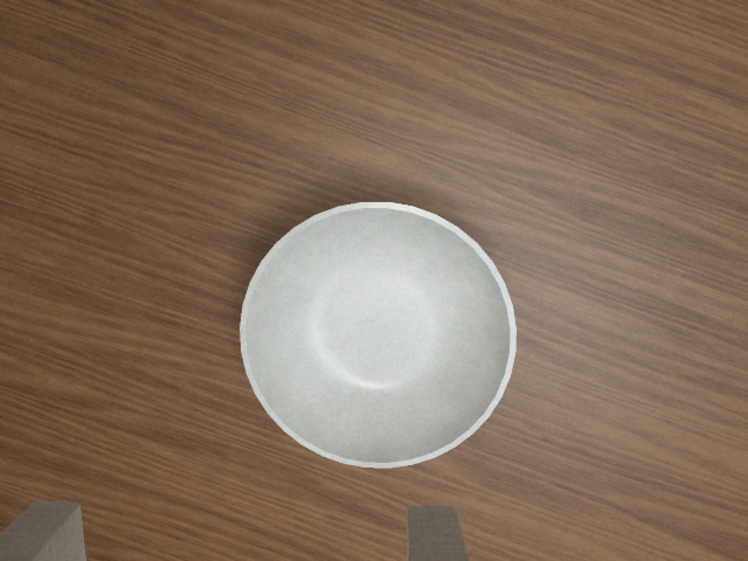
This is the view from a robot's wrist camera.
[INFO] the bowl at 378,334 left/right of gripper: right
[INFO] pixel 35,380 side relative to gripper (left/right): left
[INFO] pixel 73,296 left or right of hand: left
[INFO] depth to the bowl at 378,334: 0.367 m
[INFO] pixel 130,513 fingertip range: 0.304 m
